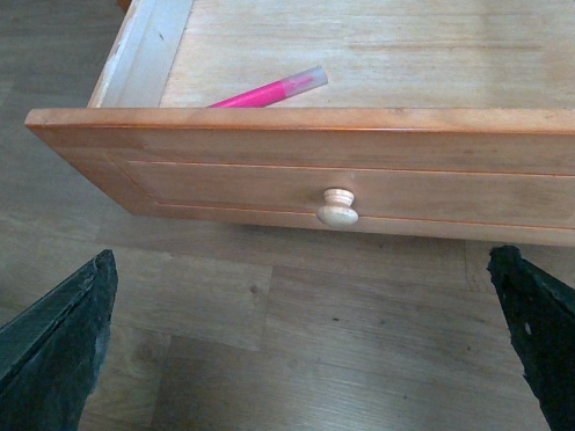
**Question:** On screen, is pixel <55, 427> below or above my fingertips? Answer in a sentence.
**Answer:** In the 2D image, pixel <55, 427> is below the fingertips.

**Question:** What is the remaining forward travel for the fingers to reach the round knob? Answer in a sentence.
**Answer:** Looking down the gripper's axis, the fingertips are behind the round knob by 14.4 centimeters.

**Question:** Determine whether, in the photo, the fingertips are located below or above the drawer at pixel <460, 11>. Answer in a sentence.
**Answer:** In the photo, the fingertips are below the drawer at pixel <460, 11>.

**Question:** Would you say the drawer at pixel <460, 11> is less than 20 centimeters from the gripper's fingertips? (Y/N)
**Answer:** N

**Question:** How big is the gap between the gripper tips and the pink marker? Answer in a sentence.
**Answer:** The pink marker lies roughly 27.7 centimeters from the fingertips.

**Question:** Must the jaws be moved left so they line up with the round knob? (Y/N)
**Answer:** N

